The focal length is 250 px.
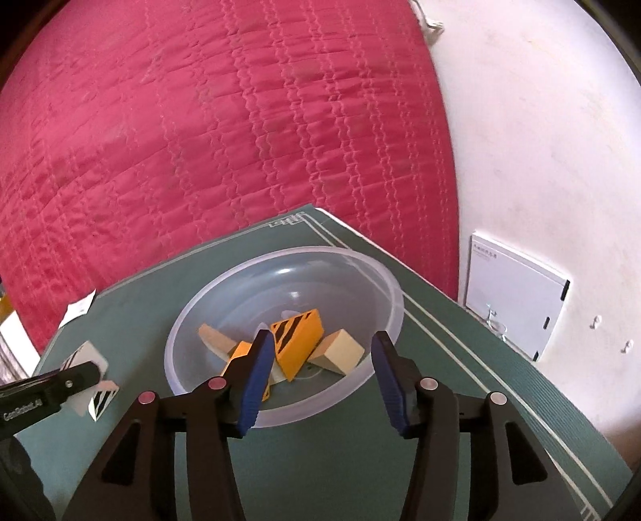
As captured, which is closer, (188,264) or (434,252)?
(188,264)

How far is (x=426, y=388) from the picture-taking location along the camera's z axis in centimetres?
7.1

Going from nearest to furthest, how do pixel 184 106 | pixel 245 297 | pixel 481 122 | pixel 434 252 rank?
pixel 245 297, pixel 184 106, pixel 481 122, pixel 434 252

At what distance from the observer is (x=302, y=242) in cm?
41.0

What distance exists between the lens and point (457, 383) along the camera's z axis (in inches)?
5.72

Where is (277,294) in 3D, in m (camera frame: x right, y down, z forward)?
(-0.050, 0.027, 0.285)

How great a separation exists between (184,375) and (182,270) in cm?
31.4

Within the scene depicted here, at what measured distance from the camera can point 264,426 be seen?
11.9cm

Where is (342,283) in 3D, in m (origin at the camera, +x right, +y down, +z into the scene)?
(0.024, 0.013, 0.271)

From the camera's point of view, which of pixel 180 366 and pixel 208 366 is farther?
pixel 208 366

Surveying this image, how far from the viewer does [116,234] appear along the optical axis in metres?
0.452

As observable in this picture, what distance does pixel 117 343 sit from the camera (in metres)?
0.265

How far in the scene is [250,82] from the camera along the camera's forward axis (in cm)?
42.4

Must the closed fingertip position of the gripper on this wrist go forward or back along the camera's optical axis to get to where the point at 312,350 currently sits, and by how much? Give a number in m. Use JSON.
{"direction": "forward", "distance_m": 0.069}

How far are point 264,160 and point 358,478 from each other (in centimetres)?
57.4

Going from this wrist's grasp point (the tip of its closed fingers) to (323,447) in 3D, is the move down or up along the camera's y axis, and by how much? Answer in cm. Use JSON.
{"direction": "down", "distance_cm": 7.8}

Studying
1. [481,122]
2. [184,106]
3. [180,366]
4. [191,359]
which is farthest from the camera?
[481,122]

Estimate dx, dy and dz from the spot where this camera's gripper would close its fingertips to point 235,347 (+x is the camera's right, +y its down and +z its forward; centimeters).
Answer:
(-7.3, 2.8, 6.2)

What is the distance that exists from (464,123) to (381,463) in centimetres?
81.7

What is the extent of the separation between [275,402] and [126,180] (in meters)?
0.583

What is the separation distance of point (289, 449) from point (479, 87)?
2.730ft

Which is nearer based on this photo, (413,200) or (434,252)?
(413,200)

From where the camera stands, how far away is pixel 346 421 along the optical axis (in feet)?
0.477

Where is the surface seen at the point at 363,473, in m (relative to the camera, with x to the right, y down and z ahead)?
(0.026, 0.121, 0.110)

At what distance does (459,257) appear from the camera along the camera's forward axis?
82.5 cm

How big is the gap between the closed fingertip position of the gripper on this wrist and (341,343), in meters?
0.060

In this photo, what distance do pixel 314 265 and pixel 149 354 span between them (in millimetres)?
237
